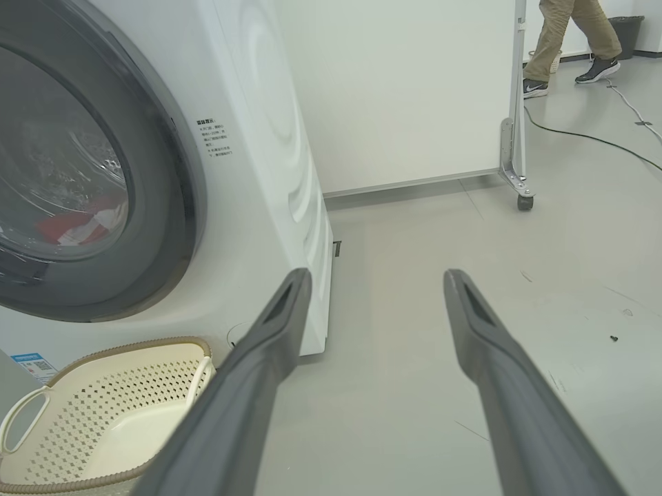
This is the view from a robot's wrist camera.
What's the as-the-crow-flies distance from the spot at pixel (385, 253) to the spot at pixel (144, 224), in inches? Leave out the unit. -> 25.0
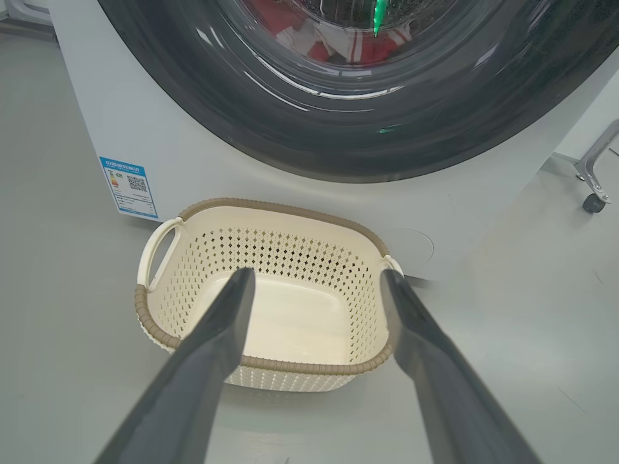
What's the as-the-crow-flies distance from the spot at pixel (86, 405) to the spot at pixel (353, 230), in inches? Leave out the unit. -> 16.0
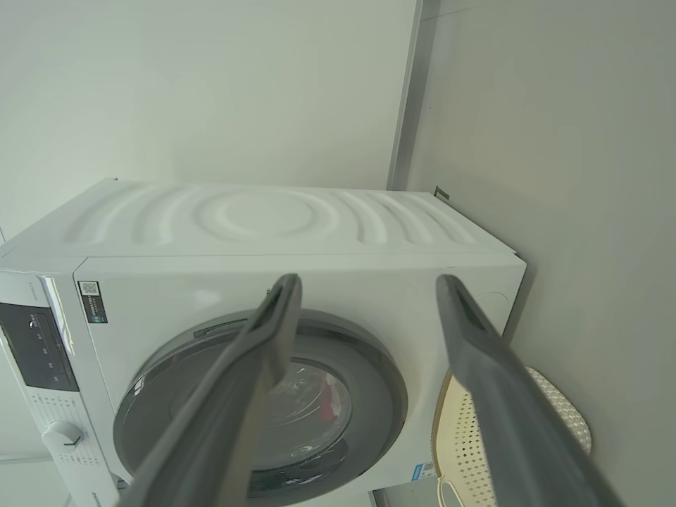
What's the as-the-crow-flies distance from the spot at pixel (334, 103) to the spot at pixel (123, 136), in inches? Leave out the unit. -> 22.0
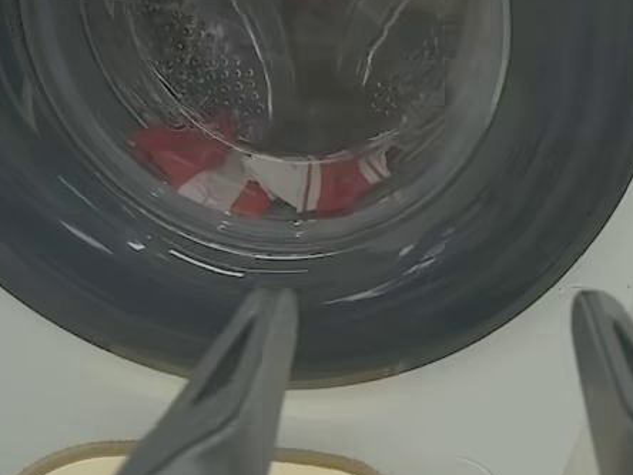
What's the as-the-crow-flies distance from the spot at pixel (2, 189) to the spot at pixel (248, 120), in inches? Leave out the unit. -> 6.8
